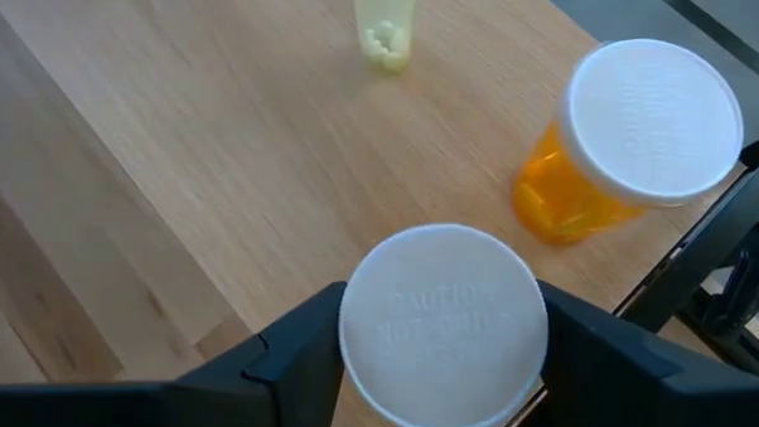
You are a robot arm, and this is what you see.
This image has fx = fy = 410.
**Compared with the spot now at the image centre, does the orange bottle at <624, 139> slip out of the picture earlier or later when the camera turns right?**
later

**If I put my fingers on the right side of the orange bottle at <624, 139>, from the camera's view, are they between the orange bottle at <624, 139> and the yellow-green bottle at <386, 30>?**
no

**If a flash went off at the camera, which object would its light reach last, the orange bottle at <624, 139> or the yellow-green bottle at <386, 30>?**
the yellow-green bottle

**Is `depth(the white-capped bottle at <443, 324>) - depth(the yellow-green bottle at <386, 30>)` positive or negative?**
negative

